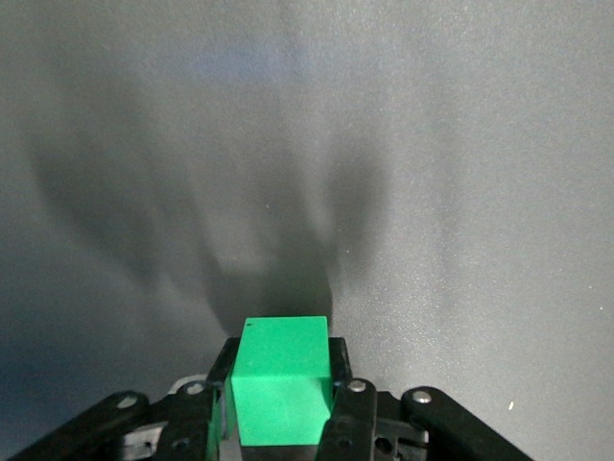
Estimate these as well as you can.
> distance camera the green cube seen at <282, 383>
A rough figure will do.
Around 12 cm
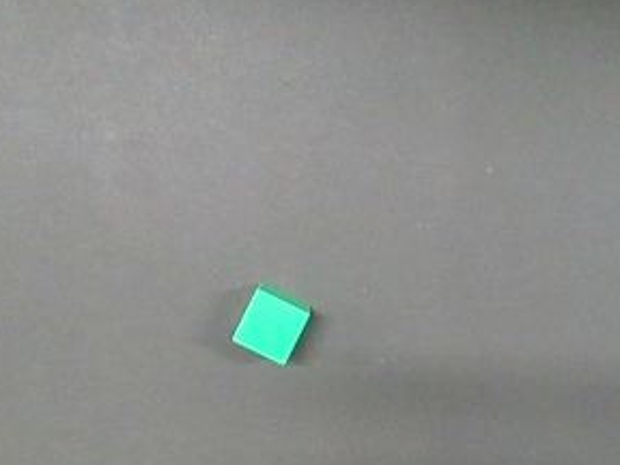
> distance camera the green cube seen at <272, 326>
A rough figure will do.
Around 49 cm
